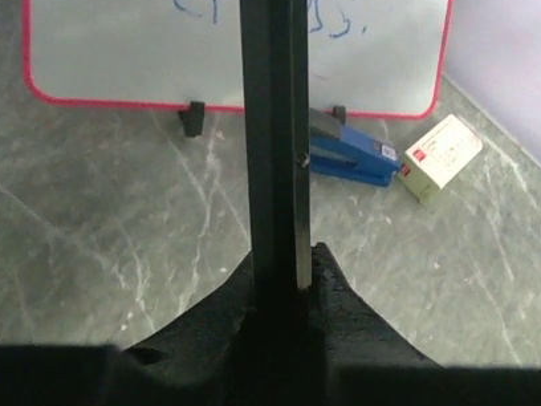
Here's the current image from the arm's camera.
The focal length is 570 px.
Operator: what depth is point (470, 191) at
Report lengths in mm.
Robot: 649 millimetres
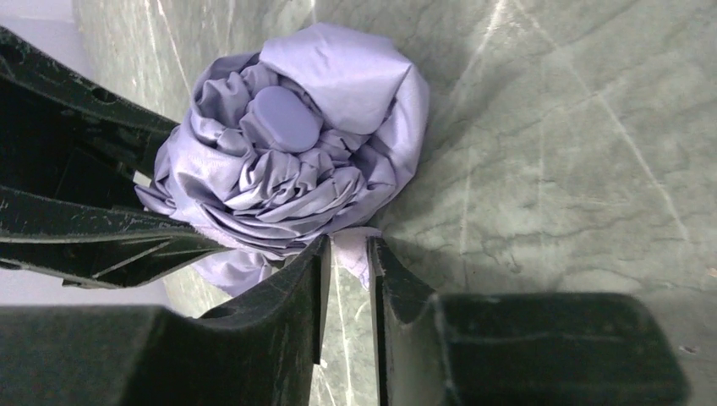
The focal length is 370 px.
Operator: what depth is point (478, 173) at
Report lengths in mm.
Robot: 108 millimetres
